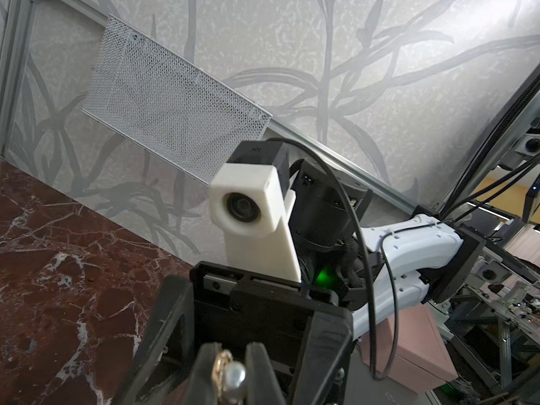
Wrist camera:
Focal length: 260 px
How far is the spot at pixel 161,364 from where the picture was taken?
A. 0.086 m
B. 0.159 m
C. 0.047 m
B
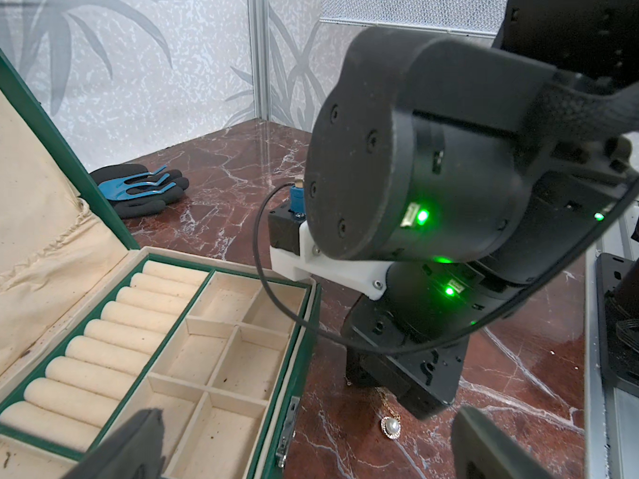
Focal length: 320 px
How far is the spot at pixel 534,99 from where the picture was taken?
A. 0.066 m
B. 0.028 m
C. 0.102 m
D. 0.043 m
C
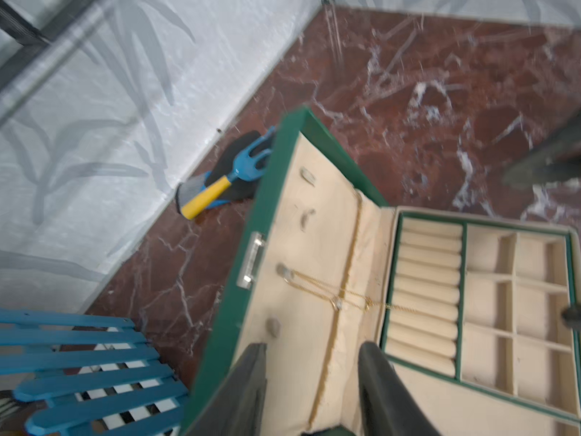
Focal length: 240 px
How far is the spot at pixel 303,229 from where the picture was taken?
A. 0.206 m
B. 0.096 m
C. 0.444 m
A
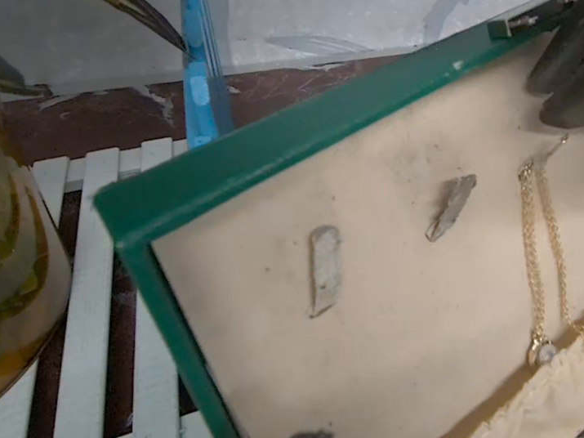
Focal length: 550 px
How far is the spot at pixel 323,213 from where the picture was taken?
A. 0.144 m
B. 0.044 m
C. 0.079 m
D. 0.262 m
A
